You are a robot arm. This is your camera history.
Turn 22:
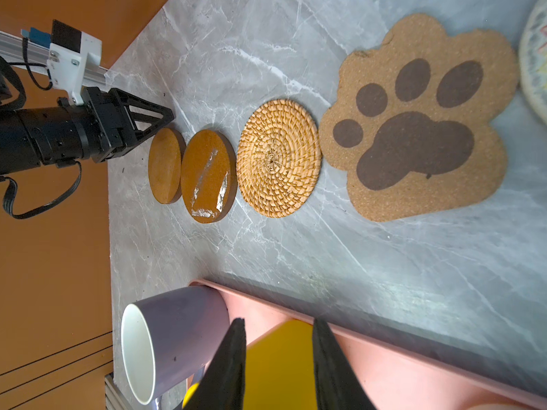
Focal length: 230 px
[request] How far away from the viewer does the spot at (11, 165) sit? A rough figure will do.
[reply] ~9 inches
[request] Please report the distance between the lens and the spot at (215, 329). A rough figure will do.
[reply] ~10 inches
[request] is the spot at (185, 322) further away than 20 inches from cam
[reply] no
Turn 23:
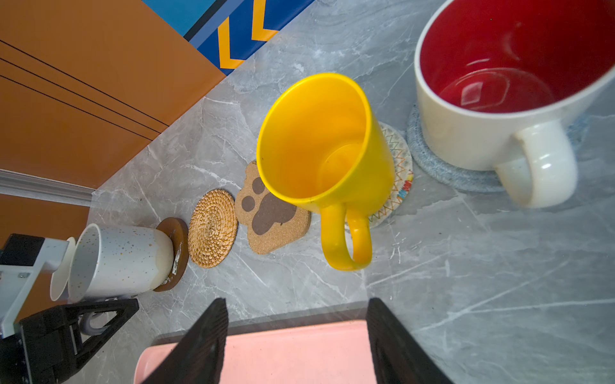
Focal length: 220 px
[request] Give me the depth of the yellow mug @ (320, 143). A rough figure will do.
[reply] ~8 inches
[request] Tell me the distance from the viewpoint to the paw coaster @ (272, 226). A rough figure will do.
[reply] ~10 inches
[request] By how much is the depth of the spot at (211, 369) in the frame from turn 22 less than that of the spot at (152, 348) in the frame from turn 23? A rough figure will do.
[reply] 9 inches
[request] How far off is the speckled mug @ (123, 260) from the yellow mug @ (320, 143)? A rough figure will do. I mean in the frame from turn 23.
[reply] ~11 inches
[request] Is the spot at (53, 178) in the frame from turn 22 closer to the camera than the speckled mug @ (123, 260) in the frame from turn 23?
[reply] no
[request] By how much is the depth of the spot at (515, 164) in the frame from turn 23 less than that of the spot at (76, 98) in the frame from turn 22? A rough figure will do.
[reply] 6 inches
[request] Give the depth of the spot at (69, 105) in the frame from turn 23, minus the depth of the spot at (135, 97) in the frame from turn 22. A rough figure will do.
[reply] 5 inches
